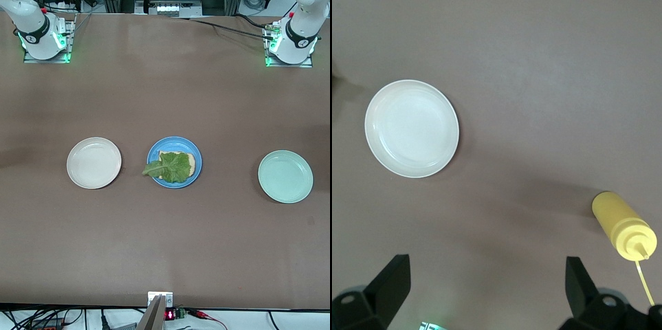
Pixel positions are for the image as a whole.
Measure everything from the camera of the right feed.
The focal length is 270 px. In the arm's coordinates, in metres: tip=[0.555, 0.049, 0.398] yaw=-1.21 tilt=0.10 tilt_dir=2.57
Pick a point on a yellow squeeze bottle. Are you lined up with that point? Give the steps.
Yellow squeeze bottle: pixel (622, 232)
Going straight down, the gripper lands at: (516, 160)
Error right in the picture: about 0.167 m
Error up in the picture: about -0.085 m
Picture right, in the arm's axes = (cos(yaw), sin(yaw)) = (cos(-1.21), sin(-1.21)) = (0.353, -0.936)
Picture up, in the arm's axes = (-sin(yaw), cos(yaw)) = (0.936, 0.353)
Move = error right * picture right + error up * picture up = 0.167 * (0.353, -0.936) + (-0.085) * (0.936, 0.353) = (-0.021, -0.186) m
New position = tip + move = (0.555, 0.049) + (-0.021, -0.186) = (0.534, -0.137) m
Distance to move = sqrt((-0.021)^2 + (-0.186)^2) = 0.187 m
Lined up (within 0.02 m)? 0.187 >= 0.02, so no
